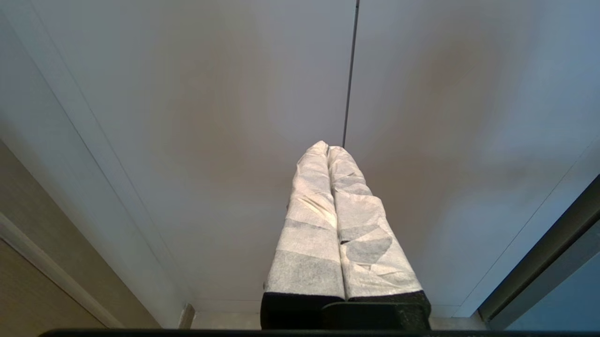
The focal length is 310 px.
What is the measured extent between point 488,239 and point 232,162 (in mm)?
767

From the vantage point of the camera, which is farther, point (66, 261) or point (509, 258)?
point (509, 258)

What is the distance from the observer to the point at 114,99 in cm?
60.3

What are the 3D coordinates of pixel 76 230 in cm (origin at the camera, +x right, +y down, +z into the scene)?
(-50.9, 13.2, 68.8)

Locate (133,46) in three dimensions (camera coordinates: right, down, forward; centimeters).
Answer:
(-29.1, -22.1, 52.8)

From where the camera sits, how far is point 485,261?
978 millimetres

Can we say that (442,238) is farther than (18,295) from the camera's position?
Yes

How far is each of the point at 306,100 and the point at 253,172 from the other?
228 mm

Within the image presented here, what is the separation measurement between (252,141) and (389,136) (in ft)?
0.957

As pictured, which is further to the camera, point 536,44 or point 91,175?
point 91,175

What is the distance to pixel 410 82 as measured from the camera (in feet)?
1.835

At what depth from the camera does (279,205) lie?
803mm

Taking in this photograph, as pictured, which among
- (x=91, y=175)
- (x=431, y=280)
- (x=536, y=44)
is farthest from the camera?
(x=431, y=280)

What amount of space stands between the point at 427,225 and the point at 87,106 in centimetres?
87.1

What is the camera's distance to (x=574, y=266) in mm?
816

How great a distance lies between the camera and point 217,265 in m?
1.027

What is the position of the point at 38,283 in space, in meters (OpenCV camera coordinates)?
(-0.553, 0.234, 0.641)

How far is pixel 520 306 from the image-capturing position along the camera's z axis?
1035 mm

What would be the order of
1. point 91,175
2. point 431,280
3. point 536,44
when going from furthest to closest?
point 431,280 → point 91,175 → point 536,44

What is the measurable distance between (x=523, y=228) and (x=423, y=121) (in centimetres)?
51.0

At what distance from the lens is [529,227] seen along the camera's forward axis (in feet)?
2.767

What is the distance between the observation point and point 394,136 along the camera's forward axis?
64.4cm

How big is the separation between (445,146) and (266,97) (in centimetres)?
39.6
